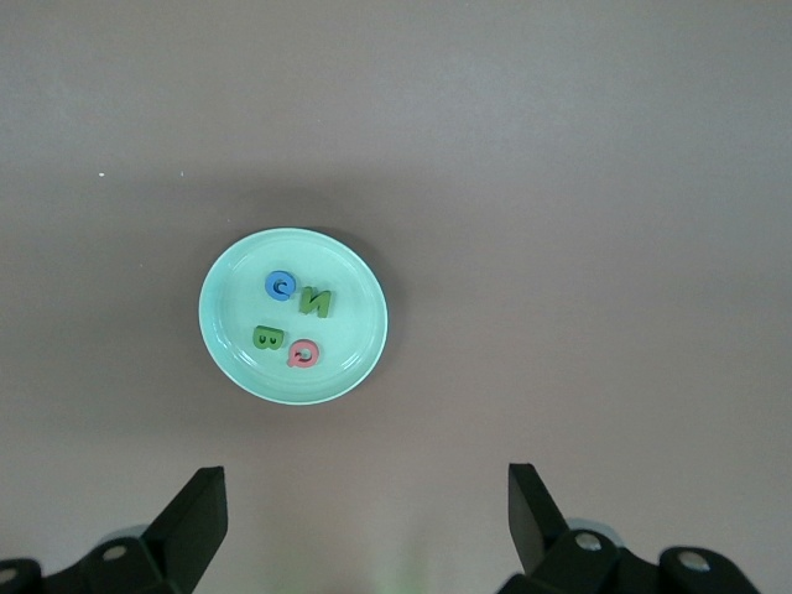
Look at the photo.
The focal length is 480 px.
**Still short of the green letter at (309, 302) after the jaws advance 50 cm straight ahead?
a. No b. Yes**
a. No

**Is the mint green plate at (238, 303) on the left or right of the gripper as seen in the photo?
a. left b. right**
a. left

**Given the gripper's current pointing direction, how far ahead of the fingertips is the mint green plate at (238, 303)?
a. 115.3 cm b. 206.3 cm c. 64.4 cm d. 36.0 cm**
d. 36.0 cm

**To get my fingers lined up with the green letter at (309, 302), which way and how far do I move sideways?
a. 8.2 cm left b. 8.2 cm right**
a. 8.2 cm left

